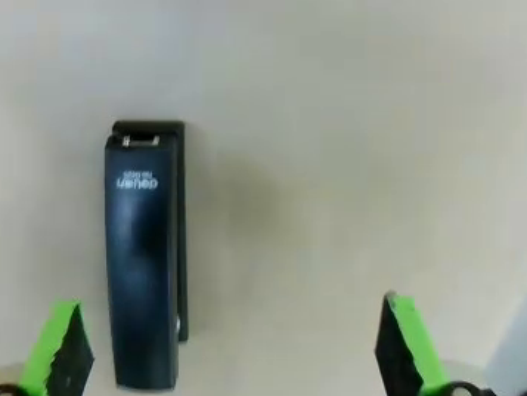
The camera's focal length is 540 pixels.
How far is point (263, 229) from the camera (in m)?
0.258
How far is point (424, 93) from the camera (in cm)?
23.7
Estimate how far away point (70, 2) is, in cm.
22.6
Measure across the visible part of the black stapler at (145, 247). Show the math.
Physical span ≈ 12.0 cm
Edge pixels: (144, 121), (148, 390)
Span in the image = √((148 − 144)² + (390 − 121)²) = 269 px
